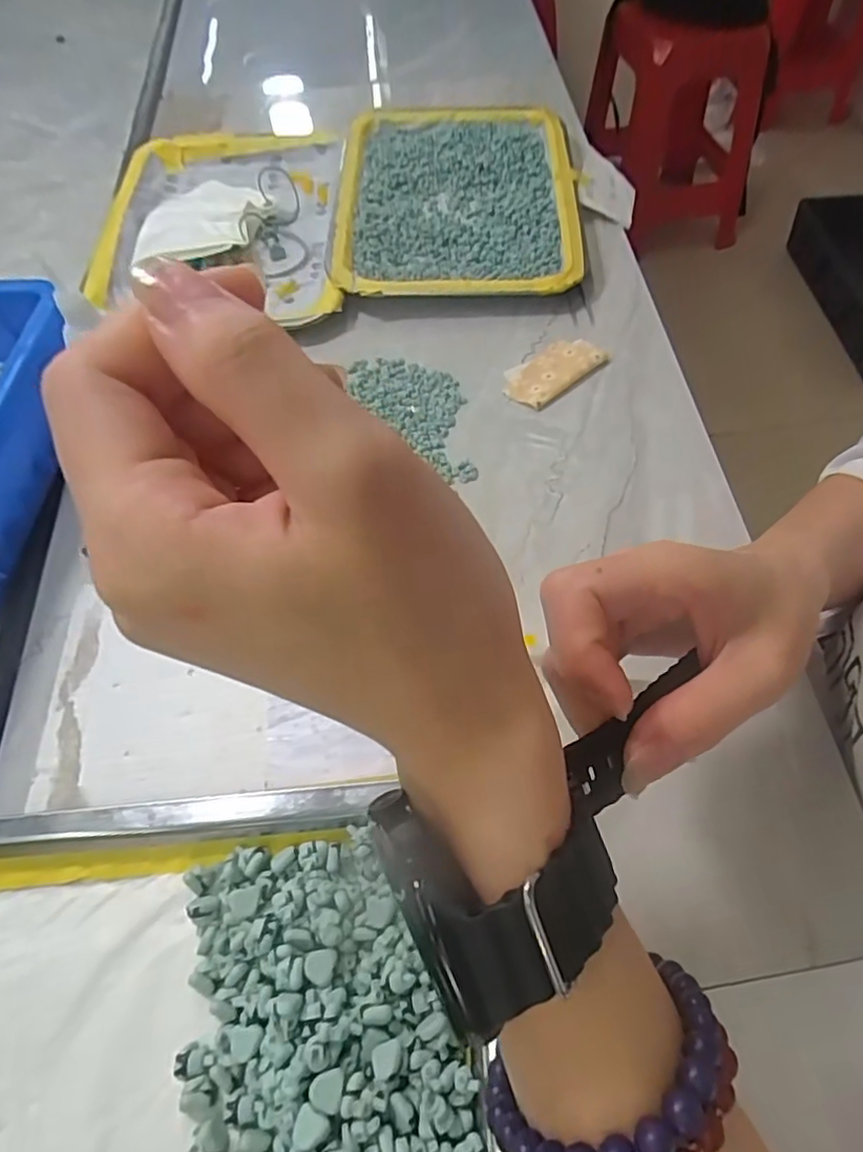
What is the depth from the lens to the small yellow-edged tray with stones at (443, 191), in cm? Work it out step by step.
Edge pixels: (335, 212), (580, 213)
True size across the view ≈ 19.9 cm
Apparent size = √((580 - 335)² + (213 - 212)²) = 245 px
Focal length ≈ 620 px
Distance from the camera = focal length × true size / apparent size = 620 × 19.9 / 245 = 50.4 cm
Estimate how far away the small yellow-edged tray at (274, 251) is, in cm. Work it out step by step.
Edge pixels: (82, 291), (341, 291)
True size across the view ≈ 20.4 cm
Apparent size = 341 - 82 = 259 px
Distance from the camera = focal length × true size / apparent size = 620 × 20.4 / 259 = 48.8 cm
